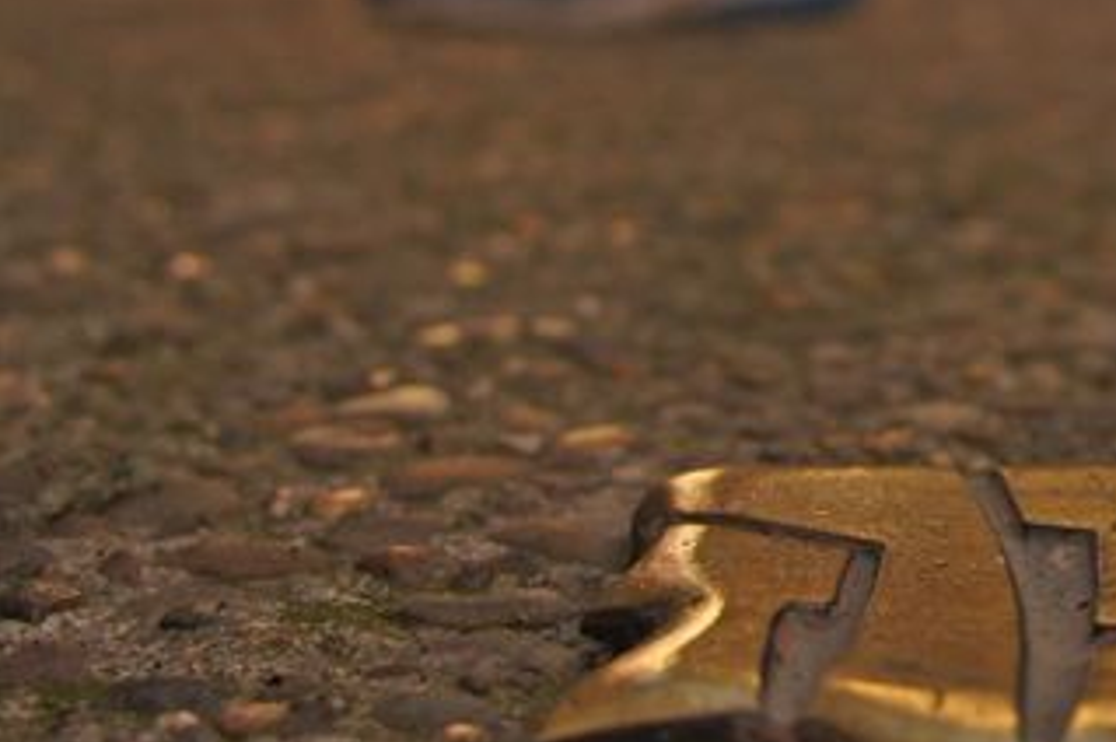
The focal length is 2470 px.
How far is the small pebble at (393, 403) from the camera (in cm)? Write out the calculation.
Endpoints: (337, 407), (449, 407)
Actual size ~ 4.2 cm
Size in the image = 449 - 337 = 112 px
Depth = focal length * actual size / size in the image = 2470 * 4.2 / 112 = 92.6 cm
